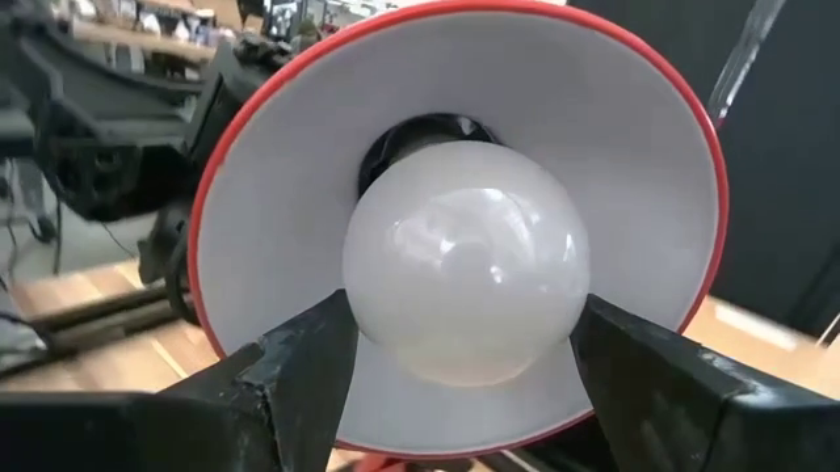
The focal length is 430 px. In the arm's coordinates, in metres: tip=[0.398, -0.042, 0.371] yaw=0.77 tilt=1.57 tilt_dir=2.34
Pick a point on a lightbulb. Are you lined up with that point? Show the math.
Lightbulb: pixel (462, 264)
Where the gripper would land if lowered straight down: (465, 310)
Error right in the picture ≈ -0.008 m
Error up in the picture ≈ -0.017 m, after correcting for the viewing angle (in raw pixels, the point is above the landing spot)
Picture right, in the arm's axes = (cos(yaw), sin(yaw)) = (cos(0.77), sin(0.77)) = (0.718, 0.696)
Picture up, in the arm's axes = (-sin(yaw), cos(yaw)) = (-0.696, 0.718)
Move = error right · picture right + error up · picture up = -0.008 · (0.718, 0.696) + (-0.017) · (-0.696, 0.718) = (0.006, -0.018) m
New position = tip + move = (0.398, -0.042) + (0.006, -0.018) = (0.404, -0.060) m
Length of the move = √(0.006² + (-0.018)²) = 0.019 m
Lined up (within 0.02 m)? 0.019 < 0.02, so yes
